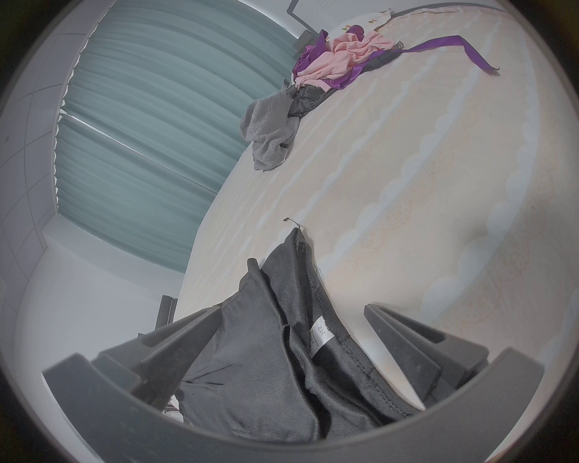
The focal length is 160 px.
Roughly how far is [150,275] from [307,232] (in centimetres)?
273.7

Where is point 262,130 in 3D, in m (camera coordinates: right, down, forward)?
(-0.058, -0.215, 0.298)

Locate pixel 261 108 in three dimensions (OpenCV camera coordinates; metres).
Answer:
(-0.066, -0.292, 0.308)

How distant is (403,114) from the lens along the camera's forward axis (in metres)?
0.120

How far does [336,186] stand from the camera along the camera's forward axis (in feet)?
0.534

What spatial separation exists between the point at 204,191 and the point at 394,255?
1889 mm

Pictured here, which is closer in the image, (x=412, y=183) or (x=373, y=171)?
(x=412, y=183)

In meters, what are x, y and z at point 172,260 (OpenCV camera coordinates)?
(-1.927, 0.487, 2.173)

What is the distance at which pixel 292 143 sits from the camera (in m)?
0.328

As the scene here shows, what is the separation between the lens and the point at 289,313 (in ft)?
0.417

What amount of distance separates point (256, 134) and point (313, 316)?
0.344 meters

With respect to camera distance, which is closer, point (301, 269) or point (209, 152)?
point (301, 269)

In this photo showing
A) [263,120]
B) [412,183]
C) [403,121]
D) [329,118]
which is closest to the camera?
[412,183]

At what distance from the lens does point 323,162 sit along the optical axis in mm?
200

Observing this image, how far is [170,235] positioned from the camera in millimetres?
1874

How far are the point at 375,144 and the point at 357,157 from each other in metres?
0.024

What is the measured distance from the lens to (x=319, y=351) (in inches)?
3.75

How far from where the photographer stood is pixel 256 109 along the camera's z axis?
1.015ft

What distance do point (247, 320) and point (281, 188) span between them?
20.9 centimetres

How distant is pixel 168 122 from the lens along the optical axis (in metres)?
1.057

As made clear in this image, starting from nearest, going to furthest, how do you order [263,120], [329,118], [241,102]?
1. [329,118]
2. [263,120]
3. [241,102]

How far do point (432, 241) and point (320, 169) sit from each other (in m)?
0.160

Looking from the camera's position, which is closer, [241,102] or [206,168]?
[241,102]
